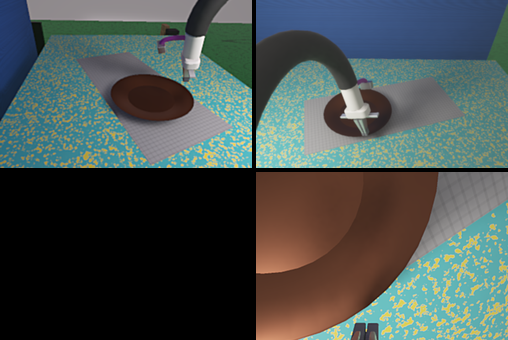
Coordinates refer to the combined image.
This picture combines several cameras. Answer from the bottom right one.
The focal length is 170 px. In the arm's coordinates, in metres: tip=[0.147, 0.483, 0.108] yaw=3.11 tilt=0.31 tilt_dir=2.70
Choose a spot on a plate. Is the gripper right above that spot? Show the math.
Plate: pixel (306, 222)
Where the gripper would land: (358, 304)
Gap right in the image ~ -0.039 m
Gap up in the image ~ 0.081 m
Image right, in the arm's axes = (cos(yaw), sin(yaw)) = (cos(3.11), sin(3.11)) = (-1.000, 0.032)
Image up, in the arm's axes = (-sin(yaw), cos(yaw)) = (-0.032, -1.000)
Move = gap right * image right + gap up * image up = -0.039 * (-1.000, 0.032) + 0.081 * (-0.032, -1.000) = (0.036, -0.082) m
New position = tip + move = (0.147, 0.483) + (0.036, -0.082) = (0.183, 0.401) m
Distance to move = sqrt(0.036**2 + (-0.082)**2) = 0.090 m
Lined up (within 0.02 m)? 0.090 >= 0.02, so no
